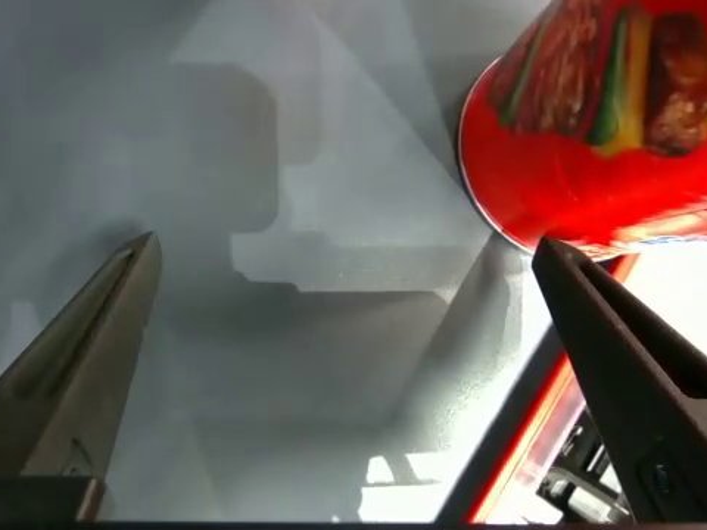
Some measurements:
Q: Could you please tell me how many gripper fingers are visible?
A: Two gripper fingers
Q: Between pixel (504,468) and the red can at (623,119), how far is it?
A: Approx. 9.9 cm.
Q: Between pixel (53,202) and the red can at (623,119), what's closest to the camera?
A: The red can at (623,119).
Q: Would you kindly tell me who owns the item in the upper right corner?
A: I'm sorry, but I can't tell who owns it from the photo.
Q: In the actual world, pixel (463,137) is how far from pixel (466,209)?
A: Approx. 2.1 cm.
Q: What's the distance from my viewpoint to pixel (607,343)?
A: Approx. 9.9 cm.
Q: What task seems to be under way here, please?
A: Possibly picking up or placing a can
